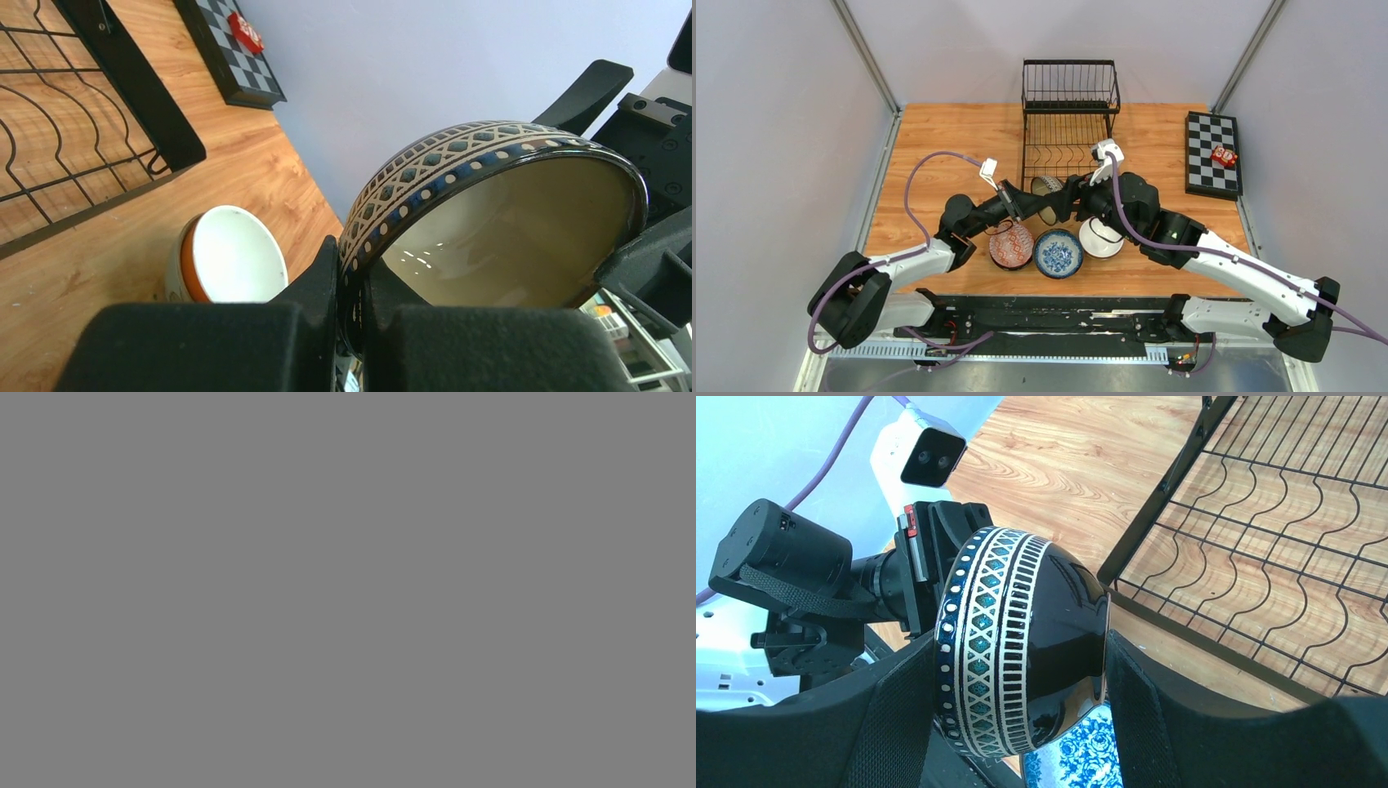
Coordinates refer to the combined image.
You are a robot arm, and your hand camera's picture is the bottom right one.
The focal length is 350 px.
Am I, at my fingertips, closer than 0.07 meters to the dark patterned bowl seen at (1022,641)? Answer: yes
